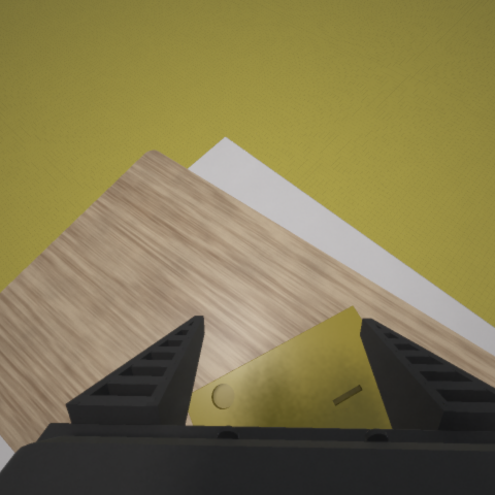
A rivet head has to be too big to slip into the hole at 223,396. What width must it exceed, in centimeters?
2.2
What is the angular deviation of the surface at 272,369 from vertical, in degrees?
90
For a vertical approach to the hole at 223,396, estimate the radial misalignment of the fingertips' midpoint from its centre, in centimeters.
6.9
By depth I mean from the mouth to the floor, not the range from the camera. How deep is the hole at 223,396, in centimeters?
0.8
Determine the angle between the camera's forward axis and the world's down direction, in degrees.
23
